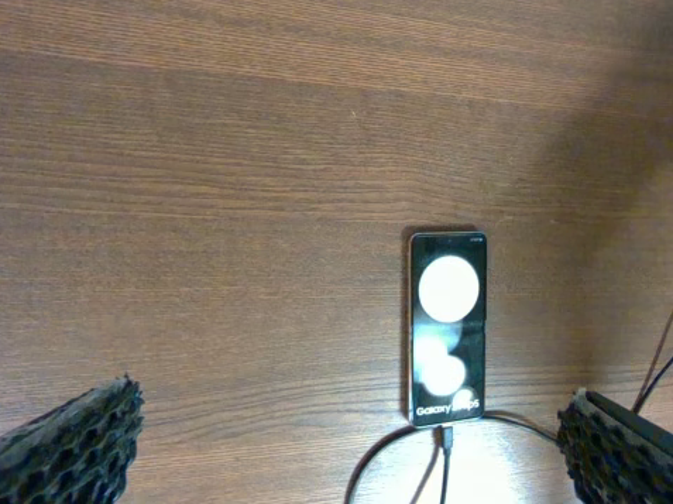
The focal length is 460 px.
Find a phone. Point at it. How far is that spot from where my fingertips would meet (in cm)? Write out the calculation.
Where the fingertips would meet: pixel (355, 413), depth ≈ 9.5 cm
Phone: pixel (449, 256), depth ≈ 38.3 cm
Ahead = object depth - fingertip depth = 38.3 - 9.5 = 28.8 cm
Right of the fingertips ≈ 7.5 cm
Down from the fingertips ≈ -2.9 cm
Distance = sqrt(ahead^2 + right^2 + down^2) = sqrt(28.8^2 + 7.5^2 + (-2.9)^2) = 29.9 cm
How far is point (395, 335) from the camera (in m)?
0.383
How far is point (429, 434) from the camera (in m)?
0.399
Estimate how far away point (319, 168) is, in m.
0.355
